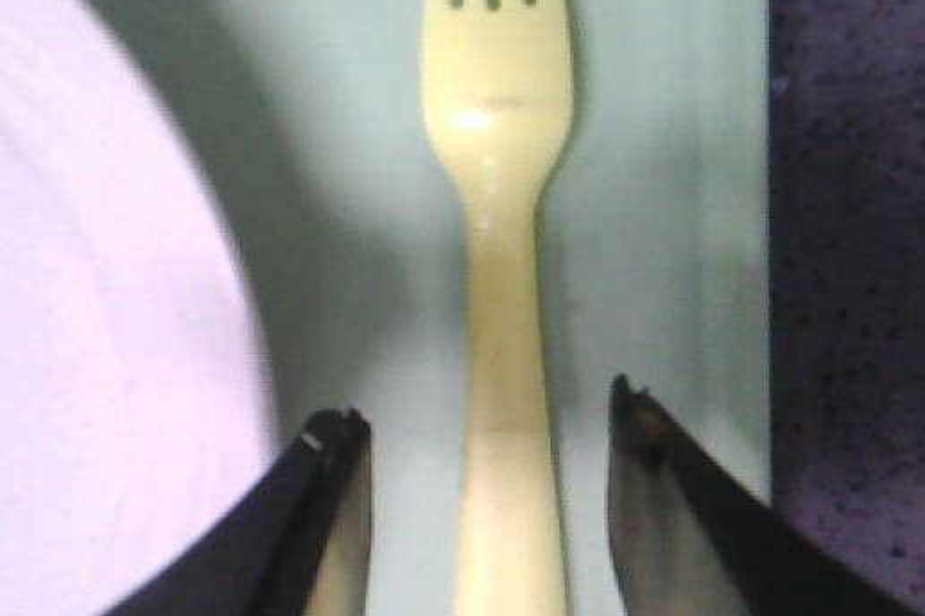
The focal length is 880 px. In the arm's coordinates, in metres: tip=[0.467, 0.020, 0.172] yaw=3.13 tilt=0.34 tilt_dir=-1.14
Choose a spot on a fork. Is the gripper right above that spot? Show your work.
Fork: pixel (495, 40)
Spot straight below the gripper: (520, 400)
Error right in the image ≈ -0.003 m
Error up in the image ≈ 0.061 m
Image right, in the arm's axes = (cos(yaw), sin(yaw)) = (cos(3.13), sin(3.13)) = (-1.000, 0.012)
Image up, in the arm's axes = (-sin(yaw), cos(yaw)) = (-0.012, -1.000)
Move = error right × image right + error up × image up = -0.003 × (-1.000, 0.012) + 0.061 × (-0.012, -1.000) = (0.002, -0.061) m
New position = tip + move = (0.467, 0.020) + (0.002, -0.061) = (0.469, -0.041) m
Length of the move = √(0.002² + (-0.061)²) = 0.061 m
Lined up (within 0.02 m)? 0.061 ≥ 0.02, so no
